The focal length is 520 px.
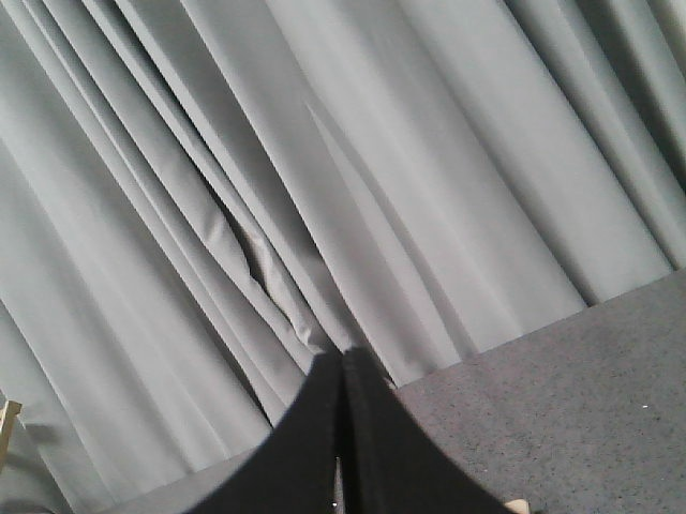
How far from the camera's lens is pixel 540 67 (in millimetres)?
619

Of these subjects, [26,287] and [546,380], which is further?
[26,287]

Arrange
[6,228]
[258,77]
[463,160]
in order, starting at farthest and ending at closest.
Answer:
[6,228] > [258,77] > [463,160]

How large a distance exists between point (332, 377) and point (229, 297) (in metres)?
0.735

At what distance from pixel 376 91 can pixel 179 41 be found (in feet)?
0.931

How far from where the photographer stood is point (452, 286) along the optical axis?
75.3cm

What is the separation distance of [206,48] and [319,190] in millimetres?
255

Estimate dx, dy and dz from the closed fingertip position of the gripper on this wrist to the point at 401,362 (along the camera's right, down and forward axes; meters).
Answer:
(0.079, 0.141, 0.660)

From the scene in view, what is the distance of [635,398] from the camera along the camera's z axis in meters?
0.480

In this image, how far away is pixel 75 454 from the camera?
984mm

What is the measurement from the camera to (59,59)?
767 mm

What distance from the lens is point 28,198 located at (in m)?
0.899

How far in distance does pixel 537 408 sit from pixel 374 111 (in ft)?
1.374

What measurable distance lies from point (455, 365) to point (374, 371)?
68.0 cm

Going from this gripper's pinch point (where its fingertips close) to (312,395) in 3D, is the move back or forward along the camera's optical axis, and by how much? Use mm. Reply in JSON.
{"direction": "back", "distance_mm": 26}

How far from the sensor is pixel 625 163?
0.627 metres

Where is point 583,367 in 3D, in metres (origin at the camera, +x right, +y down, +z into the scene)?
(0.255, 0.131, 0.570)

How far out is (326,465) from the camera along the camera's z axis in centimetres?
7.2

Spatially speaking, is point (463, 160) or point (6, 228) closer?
point (463, 160)

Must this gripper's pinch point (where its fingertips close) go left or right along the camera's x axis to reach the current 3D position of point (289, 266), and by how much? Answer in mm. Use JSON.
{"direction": "left", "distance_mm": 84}

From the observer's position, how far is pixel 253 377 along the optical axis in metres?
0.847

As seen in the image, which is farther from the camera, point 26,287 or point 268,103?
point 26,287

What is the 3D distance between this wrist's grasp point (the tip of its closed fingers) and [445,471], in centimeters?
4.9

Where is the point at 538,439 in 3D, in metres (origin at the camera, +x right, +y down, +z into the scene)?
(0.181, 0.184, 0.502)

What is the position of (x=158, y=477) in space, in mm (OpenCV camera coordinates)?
(-341, 417, 955)

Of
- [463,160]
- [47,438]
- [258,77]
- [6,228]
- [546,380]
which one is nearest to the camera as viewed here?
[546,380]

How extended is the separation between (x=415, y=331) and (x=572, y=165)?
31.7 cm
